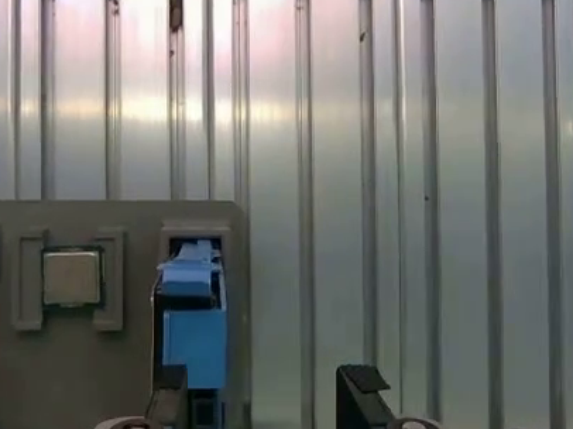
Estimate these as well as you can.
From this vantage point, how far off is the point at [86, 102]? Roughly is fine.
33 cm
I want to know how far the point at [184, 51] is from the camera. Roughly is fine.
34 cm
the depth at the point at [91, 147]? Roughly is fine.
33 cm
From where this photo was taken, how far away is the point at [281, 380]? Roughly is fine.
36 cm
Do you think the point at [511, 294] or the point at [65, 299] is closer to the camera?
the point at [65, 299]
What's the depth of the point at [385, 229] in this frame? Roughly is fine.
36 cm
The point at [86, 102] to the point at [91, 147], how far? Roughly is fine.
3 cm
